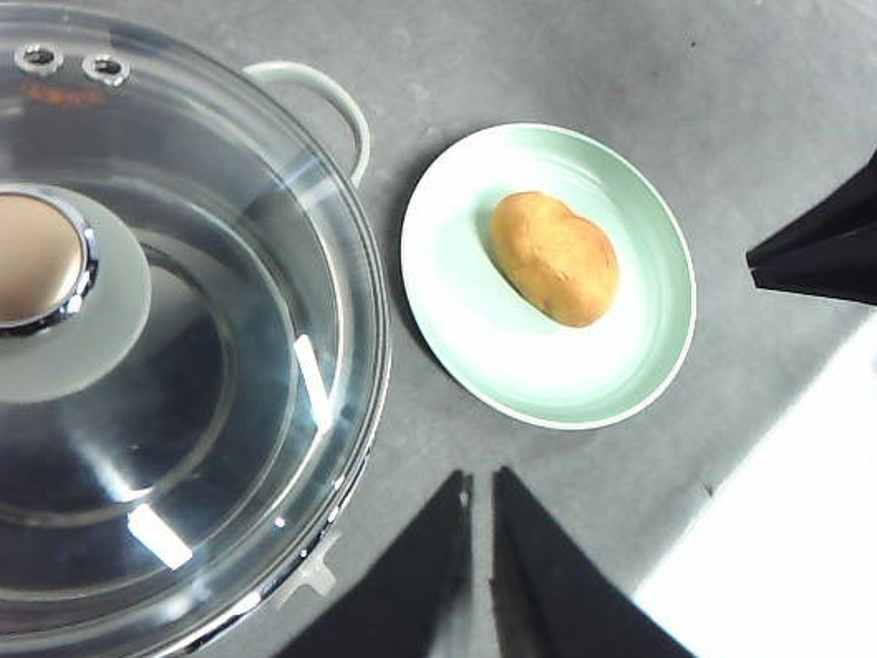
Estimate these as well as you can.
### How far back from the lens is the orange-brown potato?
17.7 in

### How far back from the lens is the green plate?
18.4 in

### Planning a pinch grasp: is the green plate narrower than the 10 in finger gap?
yes

